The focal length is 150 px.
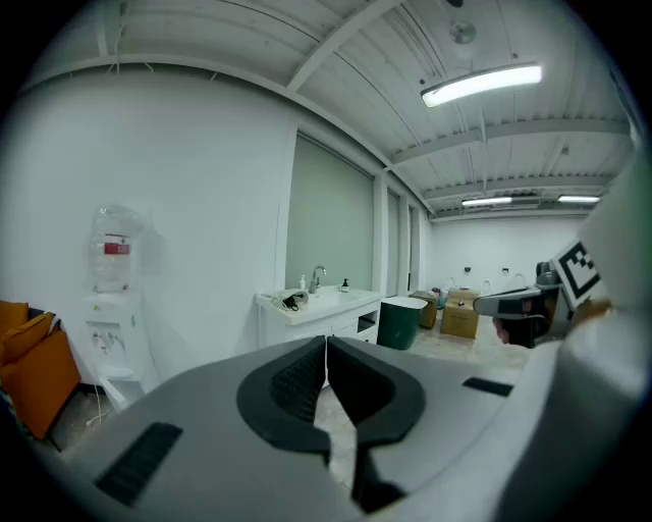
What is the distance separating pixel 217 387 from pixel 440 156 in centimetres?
343.8

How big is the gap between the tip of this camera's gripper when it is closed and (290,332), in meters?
0.80

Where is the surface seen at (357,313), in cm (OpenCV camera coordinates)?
(24.6, 42.8, 118.9)

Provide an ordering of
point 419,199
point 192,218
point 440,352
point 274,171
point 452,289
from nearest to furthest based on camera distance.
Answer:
point 192,218
point 274,171
point 440,352
point 452,289
point 419,199

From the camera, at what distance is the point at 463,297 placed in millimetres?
2203

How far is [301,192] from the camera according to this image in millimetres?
1582

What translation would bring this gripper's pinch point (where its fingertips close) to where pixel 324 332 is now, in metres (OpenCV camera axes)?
(-0.022, 0.426, 0.852)

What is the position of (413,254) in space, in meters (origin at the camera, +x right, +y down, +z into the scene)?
(2.228, -0.160, 3.650)

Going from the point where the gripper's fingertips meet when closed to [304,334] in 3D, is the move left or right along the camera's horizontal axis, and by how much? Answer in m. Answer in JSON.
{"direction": "left", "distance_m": 0.141}

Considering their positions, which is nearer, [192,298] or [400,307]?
[192,298]

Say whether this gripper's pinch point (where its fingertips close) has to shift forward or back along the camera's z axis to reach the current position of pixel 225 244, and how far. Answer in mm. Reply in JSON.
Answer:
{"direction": "forward", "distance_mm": 887}

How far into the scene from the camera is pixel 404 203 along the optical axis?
3116mm

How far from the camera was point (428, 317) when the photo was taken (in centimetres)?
243.4

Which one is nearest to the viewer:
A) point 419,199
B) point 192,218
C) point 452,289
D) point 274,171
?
point 192,218

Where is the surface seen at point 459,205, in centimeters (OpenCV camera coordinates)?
(402.3, -166.6, 362.8)

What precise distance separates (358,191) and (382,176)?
0.66m

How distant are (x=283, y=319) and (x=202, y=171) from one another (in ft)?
3.88

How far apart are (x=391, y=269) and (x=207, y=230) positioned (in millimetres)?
2958

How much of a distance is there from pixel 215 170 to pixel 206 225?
43.0 cm

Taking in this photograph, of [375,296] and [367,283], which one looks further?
[367,283]

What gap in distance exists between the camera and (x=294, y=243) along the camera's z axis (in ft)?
5.06

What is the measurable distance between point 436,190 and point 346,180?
2786 millimetres

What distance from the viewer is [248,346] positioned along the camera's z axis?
1.08 metres

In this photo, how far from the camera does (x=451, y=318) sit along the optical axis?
81.59 inches

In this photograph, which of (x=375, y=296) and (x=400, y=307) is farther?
(x=400, y=307)

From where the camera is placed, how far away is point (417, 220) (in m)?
3.60

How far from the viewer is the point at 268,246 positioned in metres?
1.21
